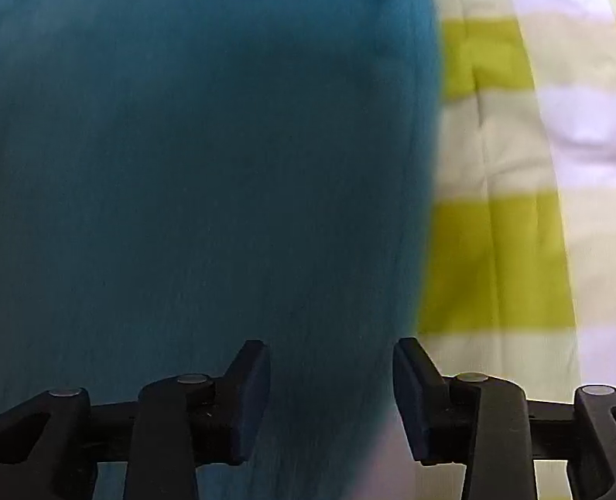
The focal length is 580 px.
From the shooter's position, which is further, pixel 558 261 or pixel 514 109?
pixel 514 109

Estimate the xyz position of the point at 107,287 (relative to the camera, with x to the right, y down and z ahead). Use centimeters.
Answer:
(-7.5, 1.5, 20.6)

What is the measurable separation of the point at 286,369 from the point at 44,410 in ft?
0.357

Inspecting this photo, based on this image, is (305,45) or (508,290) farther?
(305,45)

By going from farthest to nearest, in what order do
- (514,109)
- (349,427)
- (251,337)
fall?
(514,109) → (251,337) → (349,427)

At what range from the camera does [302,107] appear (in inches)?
9.24

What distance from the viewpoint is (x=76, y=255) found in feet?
0.699

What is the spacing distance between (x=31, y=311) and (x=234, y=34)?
0.160m

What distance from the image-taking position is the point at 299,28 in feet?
0.858

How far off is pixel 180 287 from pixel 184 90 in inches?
3.86

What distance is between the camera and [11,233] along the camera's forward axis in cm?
22.2

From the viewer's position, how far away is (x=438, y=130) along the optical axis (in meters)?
0.227

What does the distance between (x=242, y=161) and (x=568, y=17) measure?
18.0 centimetres

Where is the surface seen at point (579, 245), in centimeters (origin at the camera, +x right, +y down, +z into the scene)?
(9.6, -0.1, 19.0)

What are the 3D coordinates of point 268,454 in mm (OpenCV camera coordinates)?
(-13, 63, 170)

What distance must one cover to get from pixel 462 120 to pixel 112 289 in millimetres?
155

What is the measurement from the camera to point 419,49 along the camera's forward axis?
0.796 ft

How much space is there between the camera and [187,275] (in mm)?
205

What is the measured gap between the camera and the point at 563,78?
0.233m

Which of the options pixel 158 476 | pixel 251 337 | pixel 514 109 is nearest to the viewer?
pixel 158 476

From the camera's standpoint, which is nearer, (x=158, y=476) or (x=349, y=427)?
(x=158, y=476)

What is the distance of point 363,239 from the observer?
0.201 meters
